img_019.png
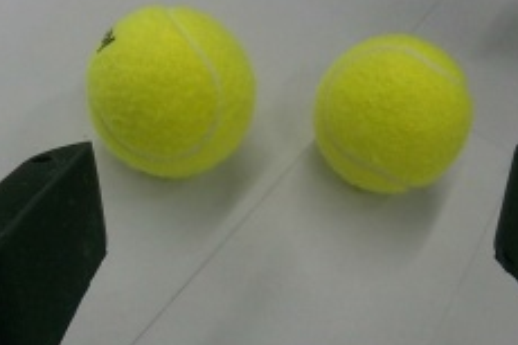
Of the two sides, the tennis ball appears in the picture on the left.
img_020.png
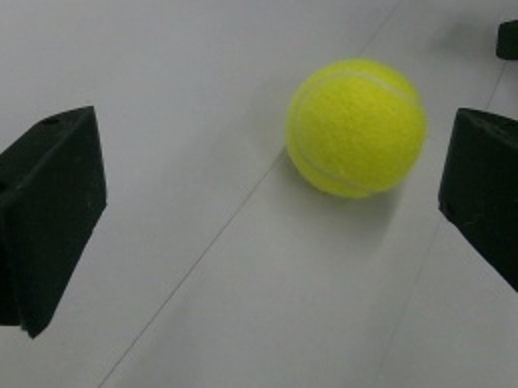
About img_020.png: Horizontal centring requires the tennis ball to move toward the left.
